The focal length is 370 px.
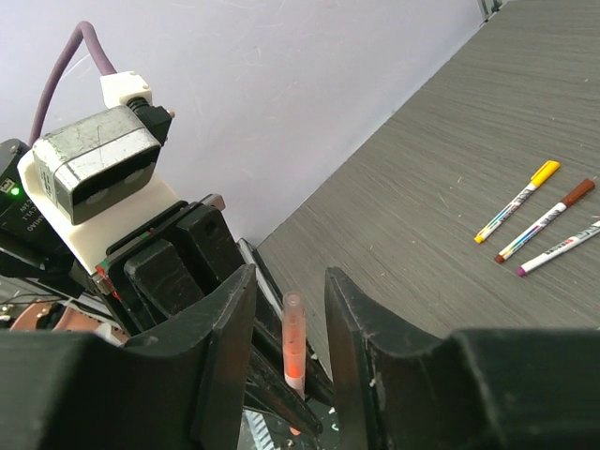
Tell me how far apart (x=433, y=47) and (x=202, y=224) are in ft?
2.540

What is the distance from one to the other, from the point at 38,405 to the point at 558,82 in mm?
685

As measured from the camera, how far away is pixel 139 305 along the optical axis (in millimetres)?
176

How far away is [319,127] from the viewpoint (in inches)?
30.12

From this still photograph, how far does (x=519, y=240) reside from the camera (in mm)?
435

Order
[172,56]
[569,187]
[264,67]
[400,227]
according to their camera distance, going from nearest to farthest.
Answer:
[569,187] → [400,227] → [172,56] → [264,67]

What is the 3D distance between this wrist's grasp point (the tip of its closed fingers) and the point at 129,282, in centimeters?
7.8

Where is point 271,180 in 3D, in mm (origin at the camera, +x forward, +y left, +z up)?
(788, 50, 105)

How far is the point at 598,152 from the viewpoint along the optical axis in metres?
0.443

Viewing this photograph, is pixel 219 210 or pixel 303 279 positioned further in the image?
pixel 303 279

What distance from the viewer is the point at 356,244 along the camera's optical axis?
1.990 feet

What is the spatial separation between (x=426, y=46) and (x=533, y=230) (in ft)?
1.649

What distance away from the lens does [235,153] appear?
2.393 feet

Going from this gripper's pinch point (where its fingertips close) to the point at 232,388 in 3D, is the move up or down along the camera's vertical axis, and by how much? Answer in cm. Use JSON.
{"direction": "down", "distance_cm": 1.9}

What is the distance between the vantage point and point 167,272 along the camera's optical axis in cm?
16.9

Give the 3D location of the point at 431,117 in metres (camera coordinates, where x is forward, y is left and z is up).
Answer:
(0.660, -0.246, 0.201)

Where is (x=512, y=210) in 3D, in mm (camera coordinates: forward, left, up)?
(465, -277, 24)

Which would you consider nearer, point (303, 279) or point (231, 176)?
point (303, 279)

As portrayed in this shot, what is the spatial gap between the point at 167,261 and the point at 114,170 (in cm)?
4.7

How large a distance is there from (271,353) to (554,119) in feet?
1.748

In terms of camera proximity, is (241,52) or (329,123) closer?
(241,52)

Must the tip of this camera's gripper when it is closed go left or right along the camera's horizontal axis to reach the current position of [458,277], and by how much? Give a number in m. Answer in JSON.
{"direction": "right", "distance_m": 0.211}

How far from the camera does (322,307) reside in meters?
0.578

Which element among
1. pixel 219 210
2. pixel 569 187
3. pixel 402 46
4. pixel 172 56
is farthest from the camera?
pixel 402 46

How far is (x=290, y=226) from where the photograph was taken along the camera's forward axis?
2.443 feet

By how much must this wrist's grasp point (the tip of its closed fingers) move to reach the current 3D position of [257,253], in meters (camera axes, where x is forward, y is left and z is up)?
(0.620, 0.076, -0.032)

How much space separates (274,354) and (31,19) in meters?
0.613
